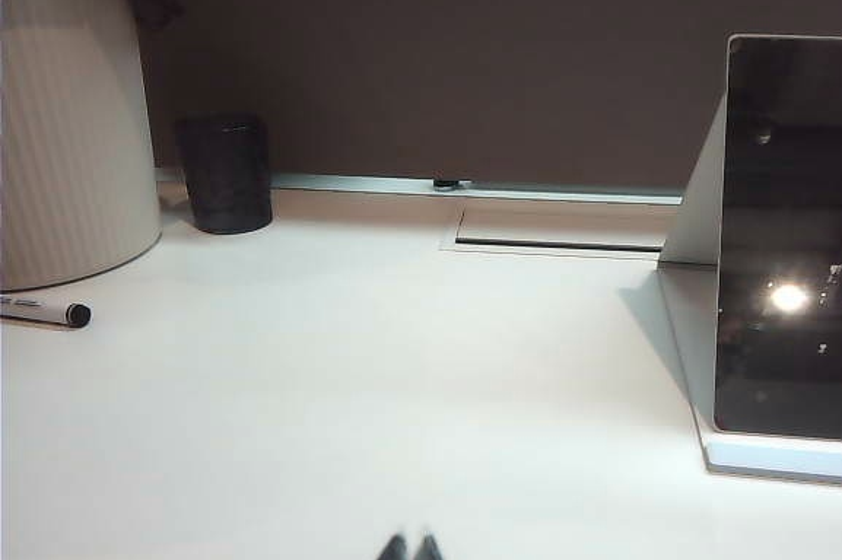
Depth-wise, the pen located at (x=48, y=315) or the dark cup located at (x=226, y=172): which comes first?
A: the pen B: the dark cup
A

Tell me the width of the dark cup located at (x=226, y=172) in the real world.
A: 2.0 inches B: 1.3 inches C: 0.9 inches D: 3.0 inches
D

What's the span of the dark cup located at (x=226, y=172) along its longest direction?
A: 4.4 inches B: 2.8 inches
A

